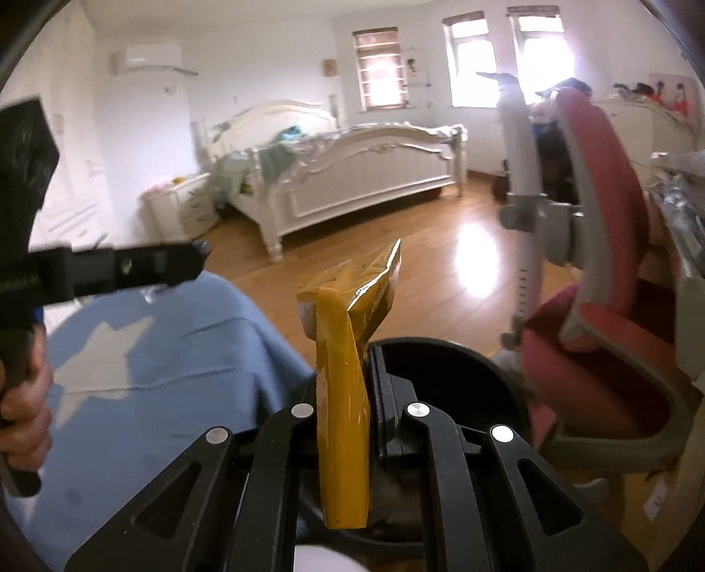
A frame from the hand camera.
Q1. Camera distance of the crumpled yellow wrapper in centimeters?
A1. 7.2 centimetres.

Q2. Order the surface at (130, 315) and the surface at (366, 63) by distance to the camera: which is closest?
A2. The surface at (130, 315).

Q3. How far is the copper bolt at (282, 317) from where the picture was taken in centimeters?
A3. I can't spot any copper bolt.

